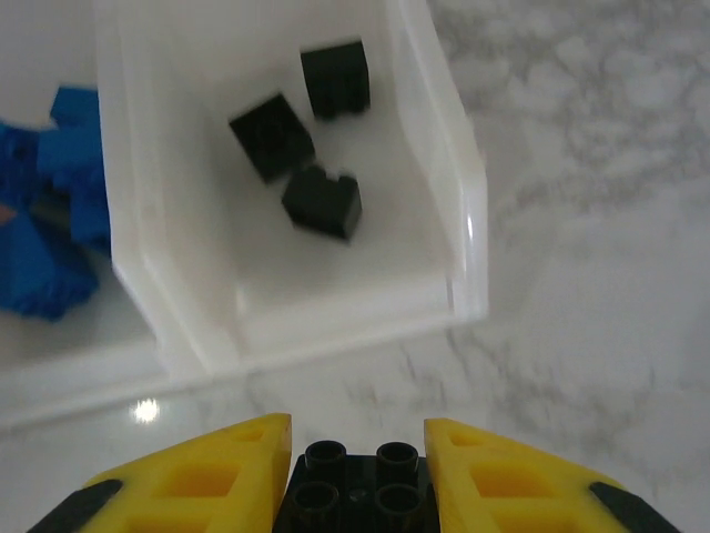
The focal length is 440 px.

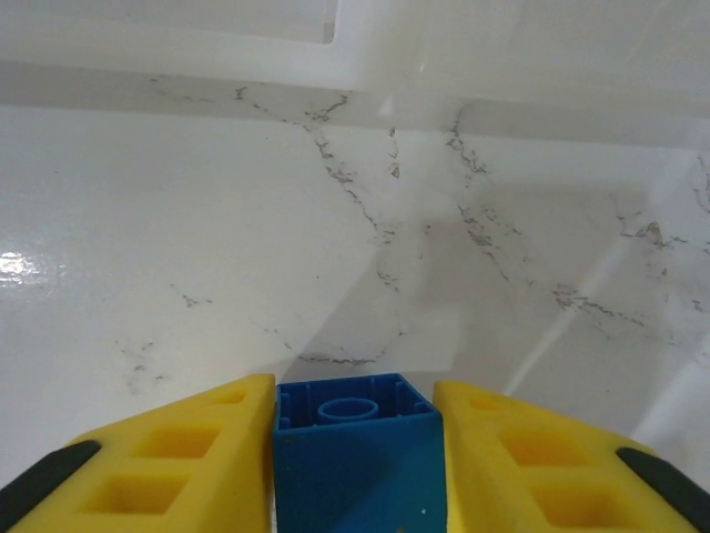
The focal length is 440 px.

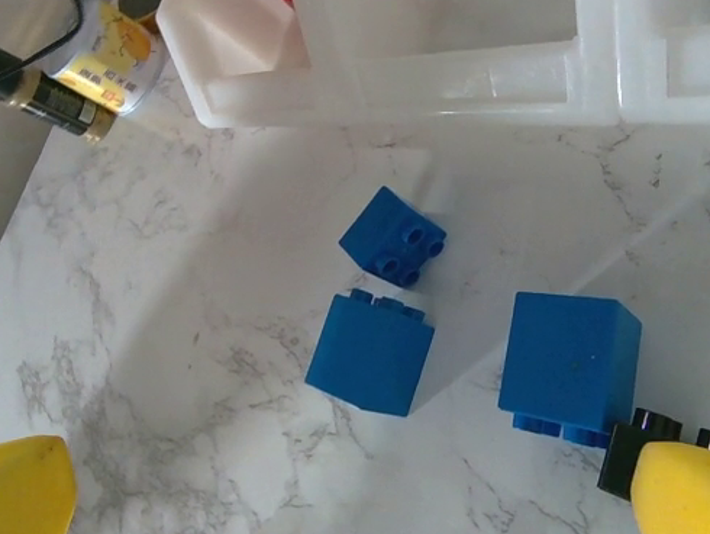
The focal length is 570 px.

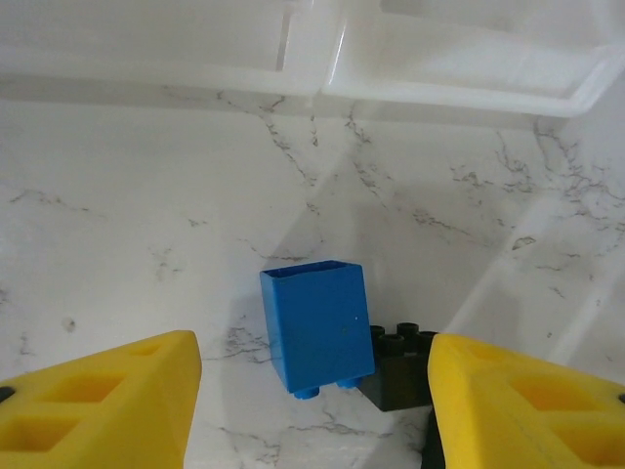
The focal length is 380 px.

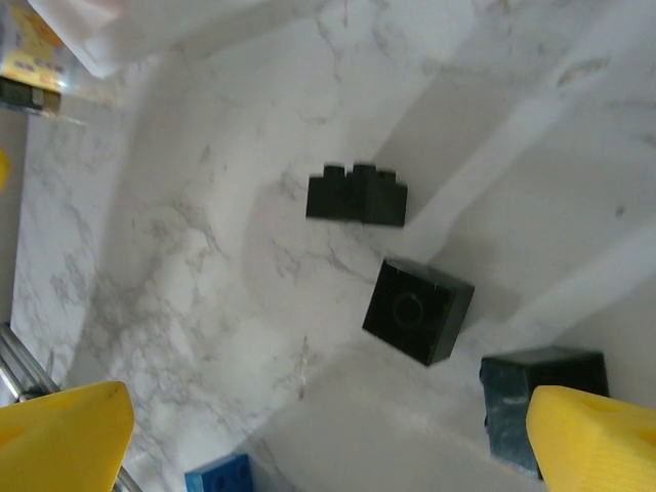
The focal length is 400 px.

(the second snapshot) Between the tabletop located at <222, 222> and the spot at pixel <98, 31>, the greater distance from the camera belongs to the tabletop located at <222, 222>.
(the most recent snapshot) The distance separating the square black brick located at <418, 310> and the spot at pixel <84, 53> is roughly 13 in.
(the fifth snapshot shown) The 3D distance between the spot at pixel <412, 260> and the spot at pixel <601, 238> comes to 3 in.
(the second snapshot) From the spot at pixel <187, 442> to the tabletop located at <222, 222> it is 2 in.
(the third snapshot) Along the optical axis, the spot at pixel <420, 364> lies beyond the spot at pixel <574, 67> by 2 in.
